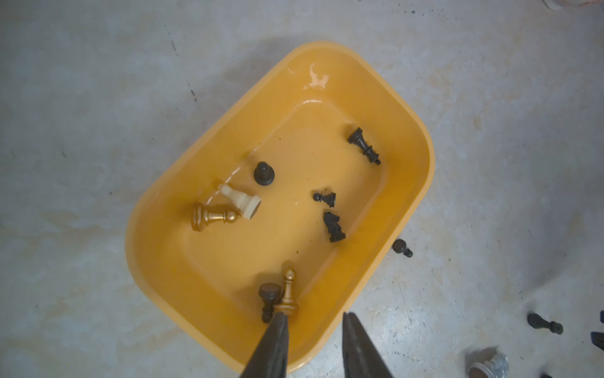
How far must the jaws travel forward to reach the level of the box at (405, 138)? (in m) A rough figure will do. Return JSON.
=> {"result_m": 0.15}
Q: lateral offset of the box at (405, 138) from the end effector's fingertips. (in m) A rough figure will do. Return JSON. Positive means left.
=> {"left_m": -0.10}
